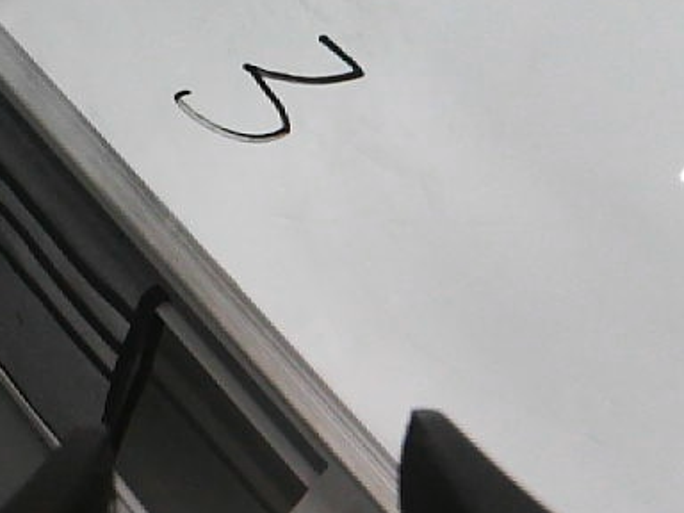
Input: Depth of the surface at column 364, row 360 from the viewer? Answer in meters.
Output: 0.365 m
Input: Tell me the distance from the viewpoint to the surface at column 107, row 444. Answer in meters.
Output: 0.106 m
Input: Which one is less deep in the scene, the surface at column 4, row 396 or the surface at column 289, row 65?
Output: The surface at column 289, row 65
Input: Estimate the distance from the camera to the surface at column 544, row 20. Answer in meters.
Output: 0.327 m
